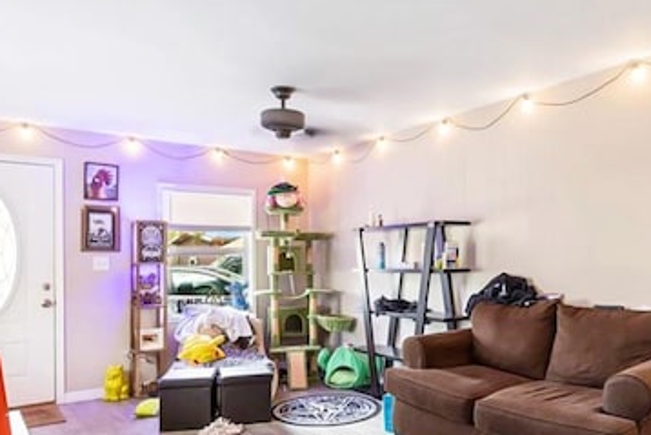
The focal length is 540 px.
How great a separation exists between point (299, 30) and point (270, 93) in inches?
43.0

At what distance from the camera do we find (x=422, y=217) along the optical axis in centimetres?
471

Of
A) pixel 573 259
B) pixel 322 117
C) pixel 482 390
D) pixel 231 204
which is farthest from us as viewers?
pixel 231 204

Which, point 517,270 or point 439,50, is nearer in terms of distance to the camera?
point 439,50

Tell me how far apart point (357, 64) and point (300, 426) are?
8.31 feet

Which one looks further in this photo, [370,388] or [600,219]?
[370,388]

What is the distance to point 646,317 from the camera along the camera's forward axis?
2.75 meters

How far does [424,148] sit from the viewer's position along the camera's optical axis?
473 centimetres

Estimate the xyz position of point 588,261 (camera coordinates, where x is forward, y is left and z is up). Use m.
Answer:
(3.33, -1.70, -0.28)

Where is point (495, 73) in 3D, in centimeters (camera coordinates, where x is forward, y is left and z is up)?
(348, -111, 92)

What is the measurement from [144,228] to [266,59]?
2.60 meters

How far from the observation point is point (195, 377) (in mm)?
4020

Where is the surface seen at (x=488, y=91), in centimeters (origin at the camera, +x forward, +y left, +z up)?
(385, -117, 89)

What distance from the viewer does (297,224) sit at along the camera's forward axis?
20.3ft

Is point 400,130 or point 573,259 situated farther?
point 400,130

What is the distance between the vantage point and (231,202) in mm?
5877

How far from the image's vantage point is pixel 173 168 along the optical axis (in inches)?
220

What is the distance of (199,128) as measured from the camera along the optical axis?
502cm

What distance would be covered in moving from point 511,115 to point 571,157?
24.7 inches

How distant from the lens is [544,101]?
3688 millimetres

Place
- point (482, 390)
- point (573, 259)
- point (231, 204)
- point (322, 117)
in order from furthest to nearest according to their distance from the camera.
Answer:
point (231, 204) → point (322, 117) → point (573, 259) → point (482, 390)

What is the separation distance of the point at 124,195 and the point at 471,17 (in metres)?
3.75

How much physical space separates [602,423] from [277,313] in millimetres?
3743
